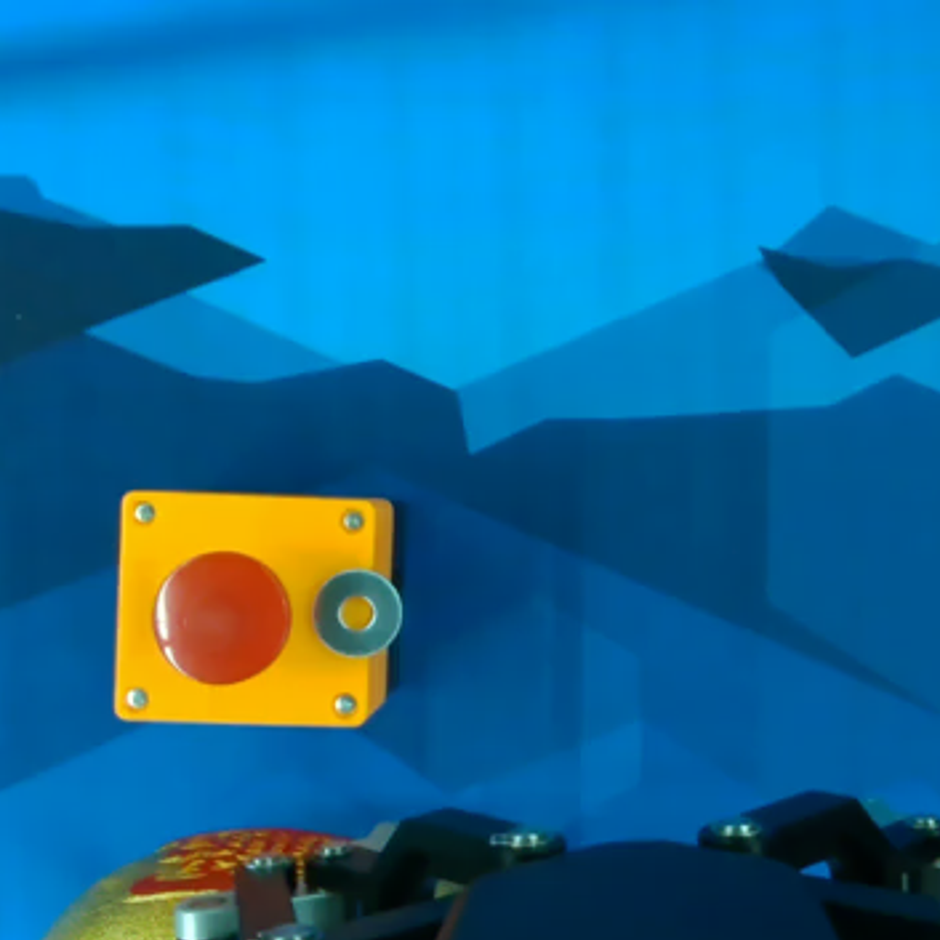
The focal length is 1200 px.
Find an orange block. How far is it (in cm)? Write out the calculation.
Pixel: (256, 595)
Opposite edges: (117, 604), (400, 616)
Size in the image = √((400 − 117)² + (616 − 604)²) = 283 px
True size ≈ 8.8 cm
Distance = focal length × true size / size in the image = 1200 × 8.8 / 283 = 37.3 cm
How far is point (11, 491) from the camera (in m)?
0.443
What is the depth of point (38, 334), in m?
0.443
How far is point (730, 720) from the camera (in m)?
0.449
